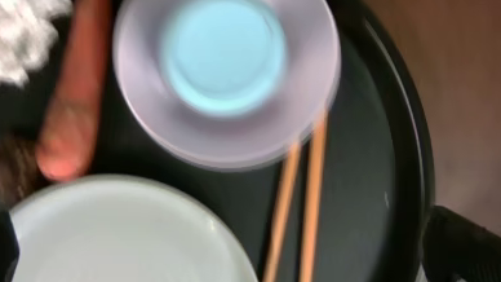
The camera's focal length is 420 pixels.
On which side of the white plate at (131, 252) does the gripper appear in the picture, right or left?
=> Right.
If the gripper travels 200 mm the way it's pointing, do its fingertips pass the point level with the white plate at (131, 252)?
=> Yes.
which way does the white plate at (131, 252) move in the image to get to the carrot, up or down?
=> Up.
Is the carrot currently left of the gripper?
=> Yes.
